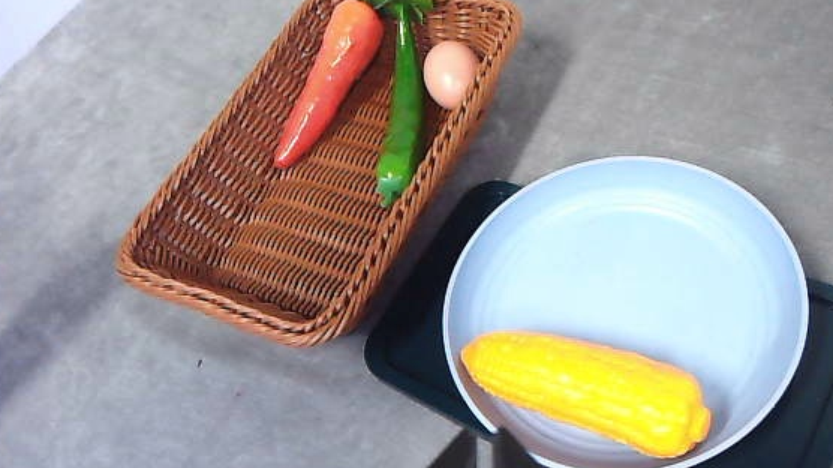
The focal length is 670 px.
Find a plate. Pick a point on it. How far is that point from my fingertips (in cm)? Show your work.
Where the fingertips would meet: at (486, 448), depth ~ 12.3 cm
Plate: at (640, 254), depth ~ 41.4 cm
Forward = object depth - fingertip depth = 41.4 - 12.3 = 29.1 cm
Right of the fingertips ~ 9.7 cm
Down from the fingertips ~ -4.9 cm
Distance = sqrt(forward**2 + right**2 + down**2) = sqrt(29.1**2 + 9.7**2 + (-4.9)**2) = 31.1 cm
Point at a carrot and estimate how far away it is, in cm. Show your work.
Location: (354, 32)
Edge pixels: (301, 155), (366, 4)
Span in pixels = sqrt((366 - 301)**2 + (155 - 4)**2) = 164 px
Physical span ~ 12.3 cm
Distance from the camera = focal length * physical span / span in pixels = 670 * 12.3 / 164 = 50.2 cm
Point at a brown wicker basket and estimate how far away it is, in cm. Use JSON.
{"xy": [283, 254], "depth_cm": 48.2}
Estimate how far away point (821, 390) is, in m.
0.351
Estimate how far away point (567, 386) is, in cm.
34.3
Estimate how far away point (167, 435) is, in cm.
44.4
